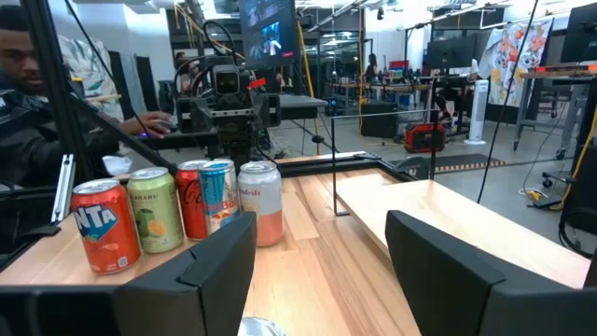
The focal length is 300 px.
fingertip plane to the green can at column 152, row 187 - 30 centimetres
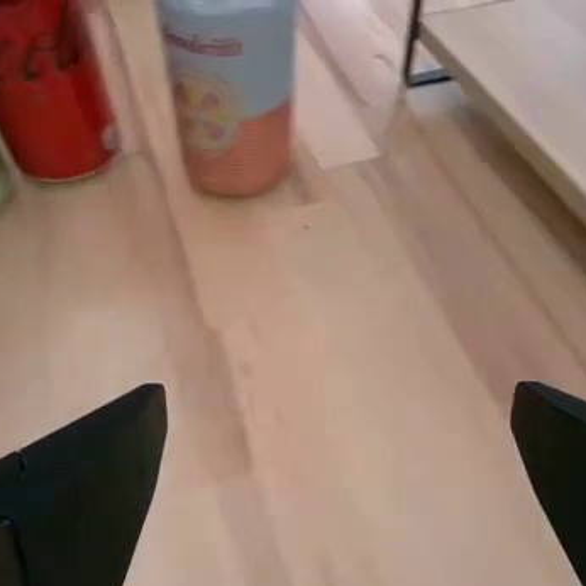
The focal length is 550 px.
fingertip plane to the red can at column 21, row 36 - 18 centimetres
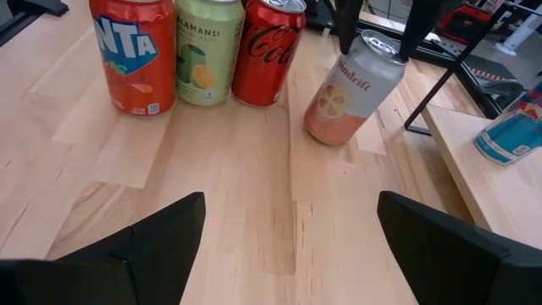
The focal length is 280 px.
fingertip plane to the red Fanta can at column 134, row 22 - 14 centimetres
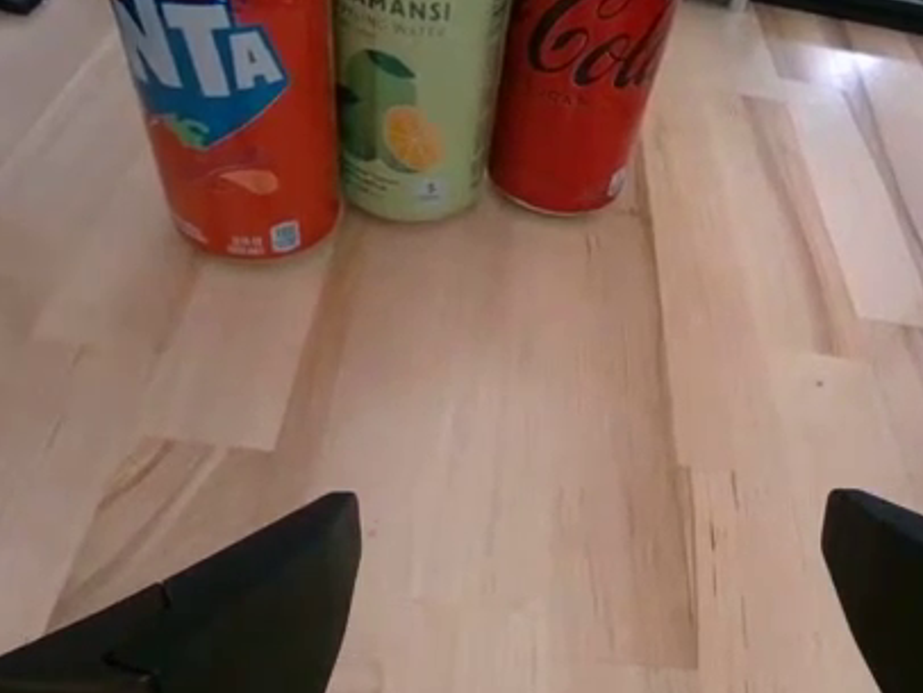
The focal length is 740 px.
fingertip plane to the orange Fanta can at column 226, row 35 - 14 centimetres
